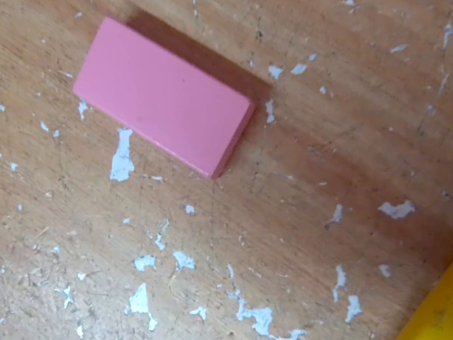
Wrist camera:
- What's the physical length of the pink block seen at 161,95, in centimeters? Tell me briefly.
- around 6.1 centimeters
